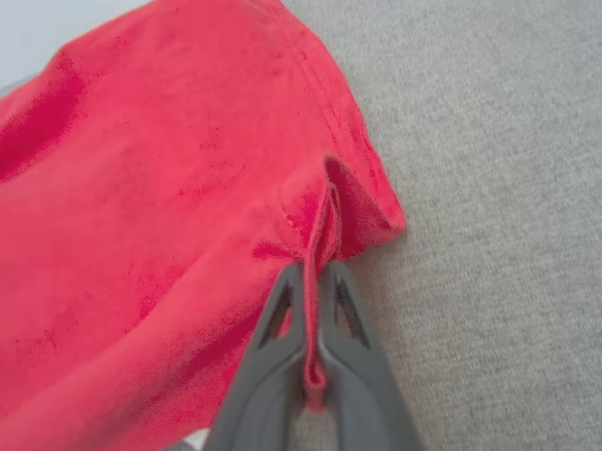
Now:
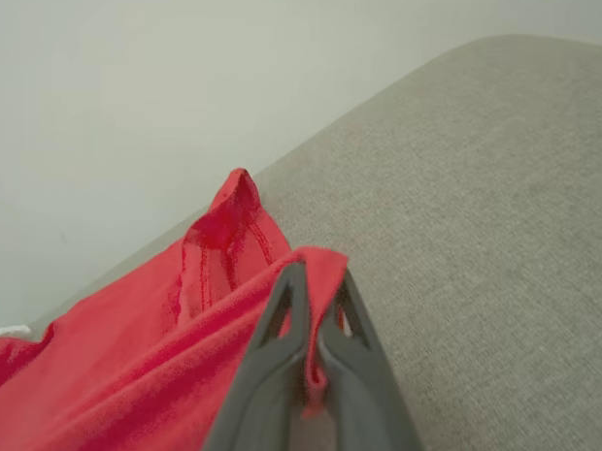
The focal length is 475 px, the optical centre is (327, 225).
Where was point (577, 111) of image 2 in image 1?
out of view
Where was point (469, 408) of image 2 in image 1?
out of view
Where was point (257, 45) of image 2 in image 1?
out of view
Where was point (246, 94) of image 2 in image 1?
out of view
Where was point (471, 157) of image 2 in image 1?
out of view
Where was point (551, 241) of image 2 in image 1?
out of view
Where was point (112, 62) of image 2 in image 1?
out of view
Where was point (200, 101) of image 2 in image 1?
out of view
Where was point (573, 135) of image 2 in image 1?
out of view
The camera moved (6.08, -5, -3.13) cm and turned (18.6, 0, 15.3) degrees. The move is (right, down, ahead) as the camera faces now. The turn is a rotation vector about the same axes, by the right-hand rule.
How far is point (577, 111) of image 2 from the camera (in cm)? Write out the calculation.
Match in image 1: out of view, so can't triangulate
Depth: about 27.9 cm
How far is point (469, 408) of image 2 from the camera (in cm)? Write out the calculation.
Match in image 1: out of view, so can't triangulate
Depth: about 17.7 cm
